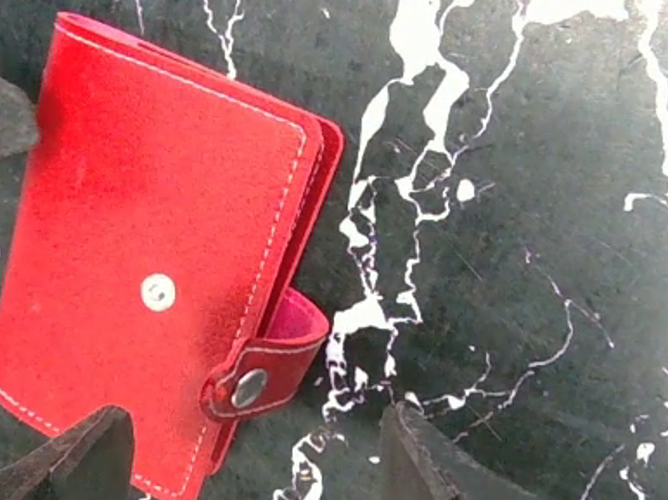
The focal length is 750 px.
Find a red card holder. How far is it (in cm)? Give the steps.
Location: (158, 322)
Edge pixels: (135, 459), (212, 72)
Size in pixels = √((212 - 135)² + (459 - 72)²) = 395 px
Actual size ≈ 9.9 cm
Distance from the camera = focal length · actual size / size in pixels = 750 · 9.9 / 395 = 18.8 cm
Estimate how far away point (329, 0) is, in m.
0.169
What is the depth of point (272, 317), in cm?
18.4
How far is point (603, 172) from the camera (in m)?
0.159
